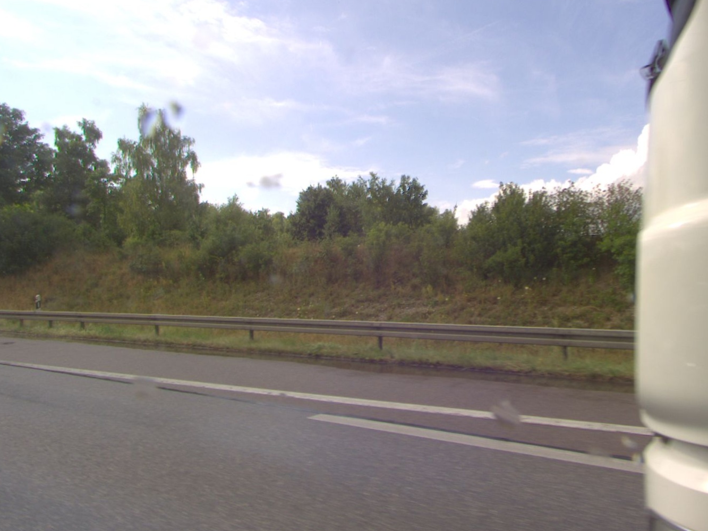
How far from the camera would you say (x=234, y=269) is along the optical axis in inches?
1003

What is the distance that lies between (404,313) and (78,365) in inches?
409

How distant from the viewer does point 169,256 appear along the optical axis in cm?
2884

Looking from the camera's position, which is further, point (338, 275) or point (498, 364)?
point (338, 275)

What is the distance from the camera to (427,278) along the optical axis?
1910 centimetres

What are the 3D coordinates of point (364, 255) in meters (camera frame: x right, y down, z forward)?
(0.44, -0.38, 21.38)

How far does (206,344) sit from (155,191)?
51228 millimetres

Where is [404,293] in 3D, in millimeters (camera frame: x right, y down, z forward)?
(1939, 1010, 19341)

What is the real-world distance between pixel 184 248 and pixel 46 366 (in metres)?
20.6

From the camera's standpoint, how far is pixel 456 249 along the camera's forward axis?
1893 cm

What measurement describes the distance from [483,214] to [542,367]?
11.4 meters

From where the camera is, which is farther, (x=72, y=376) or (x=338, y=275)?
(x=338, y=275)

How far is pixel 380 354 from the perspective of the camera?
425 inches

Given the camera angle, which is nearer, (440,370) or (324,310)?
(440,370)

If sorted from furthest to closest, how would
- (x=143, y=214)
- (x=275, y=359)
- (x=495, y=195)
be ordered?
(x=143, y=214)
(x=495, y=195)
(x=275, y=359)

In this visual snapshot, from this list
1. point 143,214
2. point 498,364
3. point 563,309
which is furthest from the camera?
point 143,214

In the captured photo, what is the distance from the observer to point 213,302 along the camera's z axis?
2380cm

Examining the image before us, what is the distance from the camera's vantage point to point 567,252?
1620 cm

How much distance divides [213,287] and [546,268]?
15.5 m

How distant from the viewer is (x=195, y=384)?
8.36m

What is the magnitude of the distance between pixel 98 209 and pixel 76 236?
681 cm

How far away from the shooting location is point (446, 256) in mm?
19381

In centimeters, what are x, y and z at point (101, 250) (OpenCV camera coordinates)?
(-1591, -88, 3465)
